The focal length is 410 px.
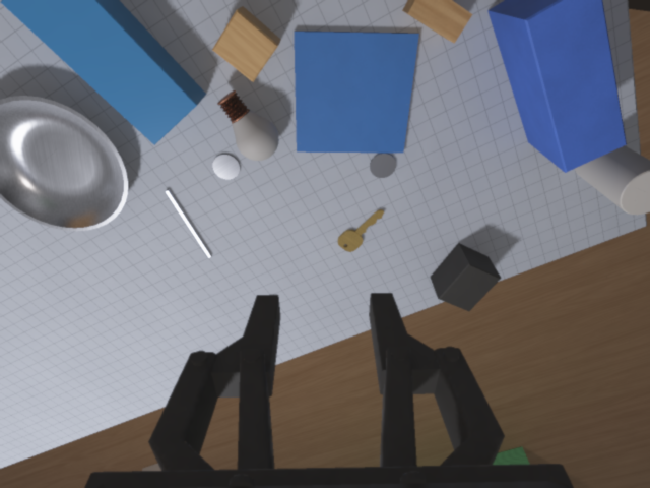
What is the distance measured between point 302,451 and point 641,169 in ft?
6.007

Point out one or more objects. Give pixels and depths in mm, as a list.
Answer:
- coin [383,165]: 343 mm
- key [355,235]: 380 mm
- tile [352,90]: 307 mm
- bulb [250,129]: 297 mm
- block [247,44]: 266 mm

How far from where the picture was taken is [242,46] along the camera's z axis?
0.267 m

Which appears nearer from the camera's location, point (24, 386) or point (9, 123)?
point (9, 123)

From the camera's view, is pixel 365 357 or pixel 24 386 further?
pixel 365 357

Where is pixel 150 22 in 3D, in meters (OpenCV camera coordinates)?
(-0.120, -0.153, 0.283)

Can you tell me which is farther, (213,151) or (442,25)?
(213,151)

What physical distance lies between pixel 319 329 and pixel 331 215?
0.482 feet

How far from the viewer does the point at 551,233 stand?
38.8cm

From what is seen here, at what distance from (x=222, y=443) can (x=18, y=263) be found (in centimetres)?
160.6

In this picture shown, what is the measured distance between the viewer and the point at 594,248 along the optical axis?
1.219 metres

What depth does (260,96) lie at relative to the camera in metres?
0.312

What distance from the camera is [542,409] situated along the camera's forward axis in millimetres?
1667

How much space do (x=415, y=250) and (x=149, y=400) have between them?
1.255 feet

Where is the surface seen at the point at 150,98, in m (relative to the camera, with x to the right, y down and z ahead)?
(-0.119, -0.100, 0.281)

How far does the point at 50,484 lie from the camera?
1917 mm

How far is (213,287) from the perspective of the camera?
0.416 m

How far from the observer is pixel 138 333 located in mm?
451
